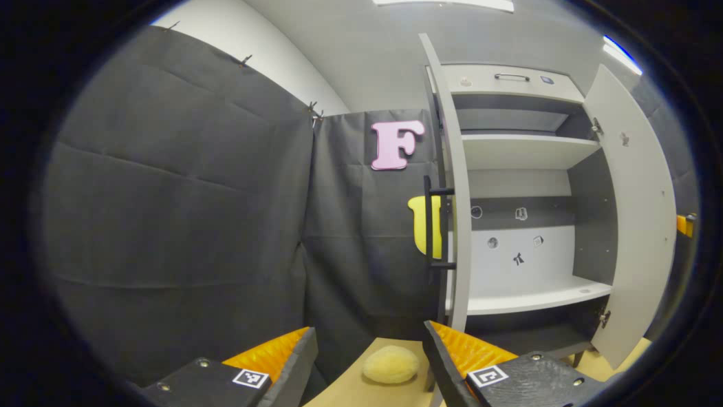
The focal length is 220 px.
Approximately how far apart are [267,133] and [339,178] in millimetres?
468

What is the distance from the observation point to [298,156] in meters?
1.165

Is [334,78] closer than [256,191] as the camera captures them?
No

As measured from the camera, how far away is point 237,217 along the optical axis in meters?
0.759

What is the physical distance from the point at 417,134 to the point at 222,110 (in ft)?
3.226

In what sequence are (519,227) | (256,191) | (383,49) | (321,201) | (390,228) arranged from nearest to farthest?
(519,227) → (256,191) → (390,228) → (321,201) → (383,49)

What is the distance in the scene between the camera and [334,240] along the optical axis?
1.061 meters

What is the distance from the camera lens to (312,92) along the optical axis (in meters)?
2.116

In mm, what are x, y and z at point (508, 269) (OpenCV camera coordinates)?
(521, 258, 620)

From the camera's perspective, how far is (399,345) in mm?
815

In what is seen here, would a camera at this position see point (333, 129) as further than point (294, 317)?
Yes

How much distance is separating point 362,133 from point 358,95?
202.0 centimetres

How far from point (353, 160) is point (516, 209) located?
2.814 ft

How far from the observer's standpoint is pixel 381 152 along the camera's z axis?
1.170 meters

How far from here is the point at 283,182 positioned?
3.359 ft

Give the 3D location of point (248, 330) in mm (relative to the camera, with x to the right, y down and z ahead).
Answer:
(-464, 573, 662)

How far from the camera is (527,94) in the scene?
0.439m

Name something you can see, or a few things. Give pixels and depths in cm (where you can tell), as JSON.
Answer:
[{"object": "cabinet", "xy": [519, 193], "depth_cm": 65.3}, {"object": "straight black bar handle", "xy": [428, 224]}, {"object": "quilted black cloth wall", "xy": [182, 241], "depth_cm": 53.5}]
